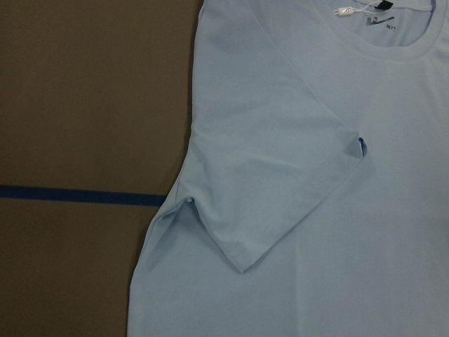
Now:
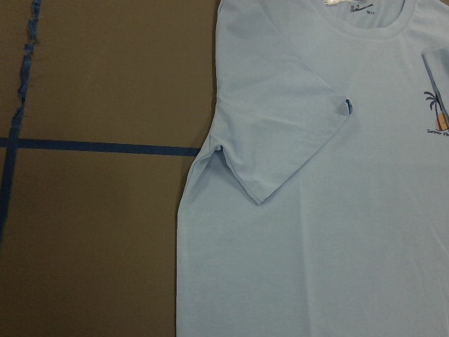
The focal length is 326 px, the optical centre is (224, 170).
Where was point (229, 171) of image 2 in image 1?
[203, 228]
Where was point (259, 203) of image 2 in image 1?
[241, 272]
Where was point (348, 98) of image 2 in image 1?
[361, 136]
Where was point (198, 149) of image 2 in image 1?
[163, 197]
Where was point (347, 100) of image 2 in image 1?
[360, 139]
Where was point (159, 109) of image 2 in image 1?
[116, 143]
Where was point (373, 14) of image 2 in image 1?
[394, 29]
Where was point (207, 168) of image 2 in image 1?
[174, 223]
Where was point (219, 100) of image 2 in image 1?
[194, 133]
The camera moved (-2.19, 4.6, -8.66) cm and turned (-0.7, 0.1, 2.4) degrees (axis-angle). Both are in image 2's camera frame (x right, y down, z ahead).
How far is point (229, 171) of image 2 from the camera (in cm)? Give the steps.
In image 1: (203, 228)
Lens distortion: small
With the camera's turn undone = (203, 228) rotated by (0.7, -0.1, -2.4) degrees = (205, 225)
Shift in y = 225 - 171 = 54 px
Pixels from centre = 225 - 170 = 55 px
Depth = (focal length × move down - pixels from centre × move ahead) / shift = (326 × 4.6 - 55 × (-8.66)) / 54 = (1499.6 - (-476.3)) / 54 = 1975.9 / 54 = 36.6 cm
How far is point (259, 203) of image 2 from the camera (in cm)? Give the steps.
In image 1: (241, 272)
Lens distortion: small
With the camera's turn undone = (241, 272) rotated by (0.7, -0.1, -2.4) degrees = (245, 267)
Shift in y = 267 - 203 = 64 px
Pixels from centre = 267 - 170 = 97 px
Depth = (focal length × move down - pixels from centre × move ahead) / shift = (326 × 4.6 - 97 × (-8.66)) / 64 = (1499.6 - (-840.02)) / 64 = 2339.62 / 64 = 36.6 cm
